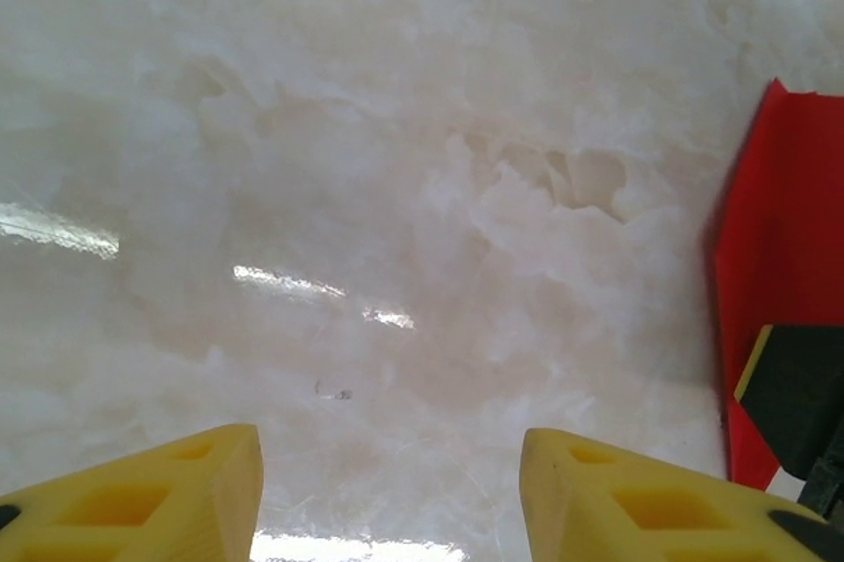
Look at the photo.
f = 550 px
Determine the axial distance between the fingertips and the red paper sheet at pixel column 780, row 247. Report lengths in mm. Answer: The red paper sheet is 149 mm ahead.
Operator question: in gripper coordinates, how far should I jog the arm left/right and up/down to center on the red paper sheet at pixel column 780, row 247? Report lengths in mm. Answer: It's 172 mm to the right and 31 mm down.
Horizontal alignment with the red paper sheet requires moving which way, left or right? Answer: That's right.
